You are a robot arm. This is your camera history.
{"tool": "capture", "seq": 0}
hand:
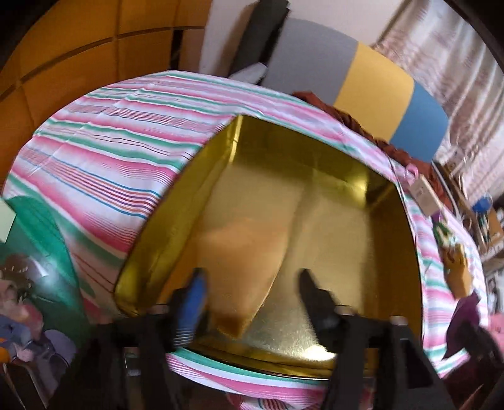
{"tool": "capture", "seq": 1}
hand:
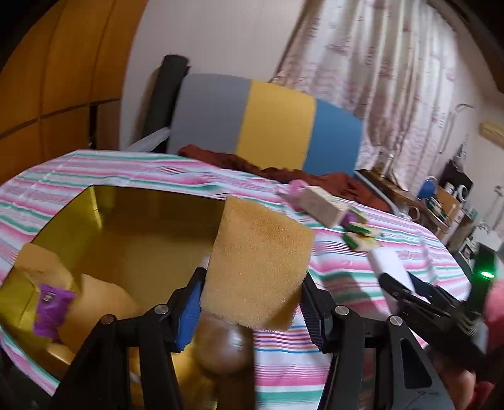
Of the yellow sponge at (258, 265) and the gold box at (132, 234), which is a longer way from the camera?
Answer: The more distant is the gold box.
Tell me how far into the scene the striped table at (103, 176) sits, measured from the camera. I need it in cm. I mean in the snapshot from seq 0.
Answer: 19.4cm or so.
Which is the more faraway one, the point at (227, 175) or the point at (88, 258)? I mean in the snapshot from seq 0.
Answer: Farther: the point at (227, 175)
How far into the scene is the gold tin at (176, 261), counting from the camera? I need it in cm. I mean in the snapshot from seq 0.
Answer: Around 16.7cm.
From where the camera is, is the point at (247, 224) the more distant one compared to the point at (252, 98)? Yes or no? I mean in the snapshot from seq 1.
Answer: no
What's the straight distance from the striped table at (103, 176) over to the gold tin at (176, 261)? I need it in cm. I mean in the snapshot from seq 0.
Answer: ~15.7cm
